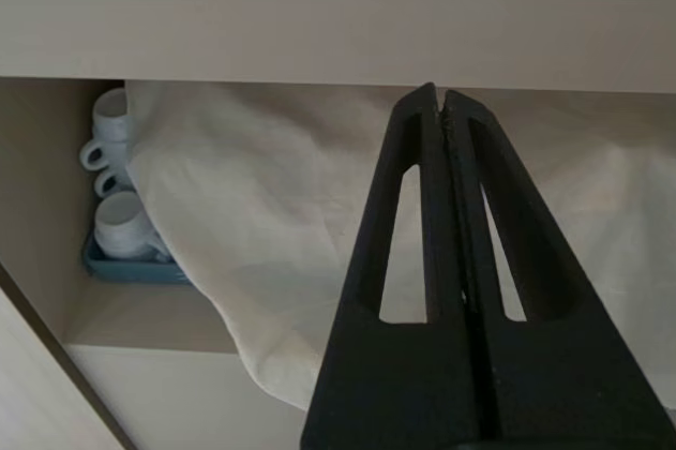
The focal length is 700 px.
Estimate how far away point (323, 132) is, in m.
0.71
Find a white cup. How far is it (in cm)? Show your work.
Pixel: (124, 230)
Endpoints: (106, 198), (138, 256)
Size in pixels = sqrt((138 - 106)^2 + (256 - 198)^2) = 66 px
Physical size: about 7.5 cm
Distance = focal length * physical size / size in pixels = 700 * 7.5 / 66 = 79.5 cm
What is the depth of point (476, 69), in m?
0.44
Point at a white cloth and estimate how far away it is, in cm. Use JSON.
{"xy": [672, 174], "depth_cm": 65.3}
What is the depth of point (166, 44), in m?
0.44
